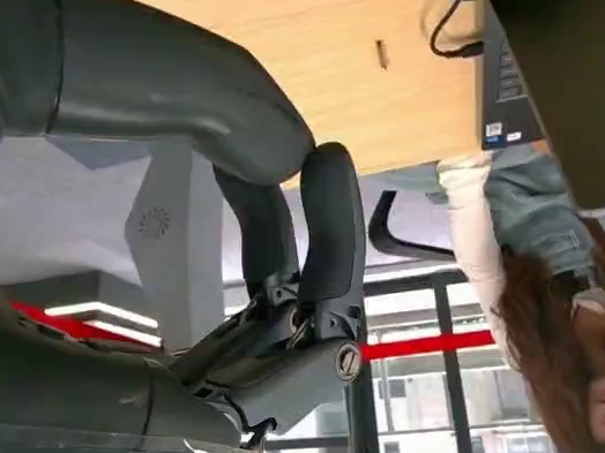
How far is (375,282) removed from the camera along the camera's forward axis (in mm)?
3887

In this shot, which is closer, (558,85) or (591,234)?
(558,85)

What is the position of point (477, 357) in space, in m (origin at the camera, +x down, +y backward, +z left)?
(0.929, -3.447, -1.233)

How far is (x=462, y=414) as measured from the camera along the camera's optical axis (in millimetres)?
3272

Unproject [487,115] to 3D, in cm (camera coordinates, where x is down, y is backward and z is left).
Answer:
(-12.1, -54.7, -20.3)

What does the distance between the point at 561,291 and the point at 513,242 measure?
125mm

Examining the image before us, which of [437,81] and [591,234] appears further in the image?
[591,234]

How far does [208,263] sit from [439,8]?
1112 millimetres

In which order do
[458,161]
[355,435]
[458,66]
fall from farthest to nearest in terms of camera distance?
[355,435] > [458,161] > [458,66]

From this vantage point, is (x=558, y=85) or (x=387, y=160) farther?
(x=387, y=160)

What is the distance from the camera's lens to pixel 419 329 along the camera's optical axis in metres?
3.775

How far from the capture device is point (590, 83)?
0.888 ft

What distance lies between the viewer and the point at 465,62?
0.482 m

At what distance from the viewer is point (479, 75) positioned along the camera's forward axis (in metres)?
0.495

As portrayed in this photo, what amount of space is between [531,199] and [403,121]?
44.6 centimetres

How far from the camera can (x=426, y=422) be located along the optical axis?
3318 millimetres

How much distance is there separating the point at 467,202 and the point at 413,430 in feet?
9.507

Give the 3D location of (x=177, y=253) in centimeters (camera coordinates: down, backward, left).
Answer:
(7.2, -133.8, 33.3)

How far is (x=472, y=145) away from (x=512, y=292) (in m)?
0.385

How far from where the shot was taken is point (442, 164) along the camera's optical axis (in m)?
0.757

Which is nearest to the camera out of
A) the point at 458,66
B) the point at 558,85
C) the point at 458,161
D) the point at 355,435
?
the point at 558,85

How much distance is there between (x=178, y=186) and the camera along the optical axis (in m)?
1.420

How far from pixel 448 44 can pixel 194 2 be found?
22.2 centimetres
